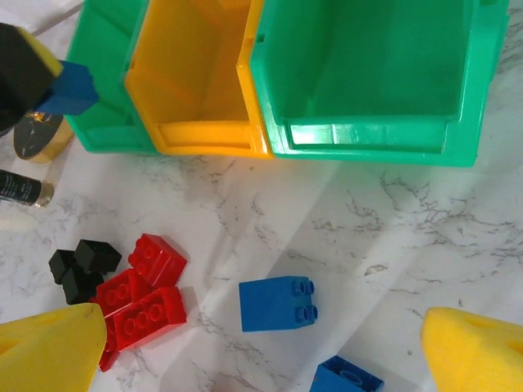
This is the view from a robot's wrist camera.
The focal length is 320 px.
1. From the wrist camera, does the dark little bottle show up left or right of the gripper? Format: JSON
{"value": "left"}
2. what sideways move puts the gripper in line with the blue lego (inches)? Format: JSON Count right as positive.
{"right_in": 0.4}
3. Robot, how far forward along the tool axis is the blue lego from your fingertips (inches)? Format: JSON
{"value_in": 3.3}
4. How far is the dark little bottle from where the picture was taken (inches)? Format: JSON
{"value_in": 15.8}
